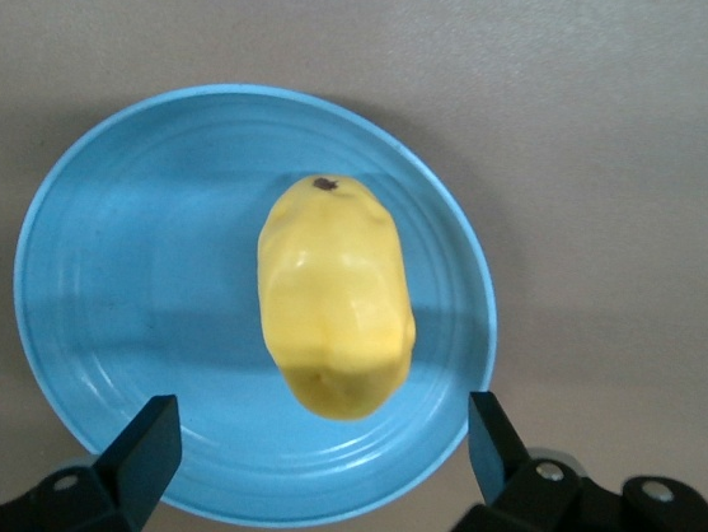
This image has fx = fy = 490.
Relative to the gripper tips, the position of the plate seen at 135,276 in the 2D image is higher.
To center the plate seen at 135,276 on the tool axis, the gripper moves 0.09 m left and 0.03 m up.
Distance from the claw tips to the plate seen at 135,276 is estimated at 0.11 m.
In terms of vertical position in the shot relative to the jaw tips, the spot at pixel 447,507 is further down.
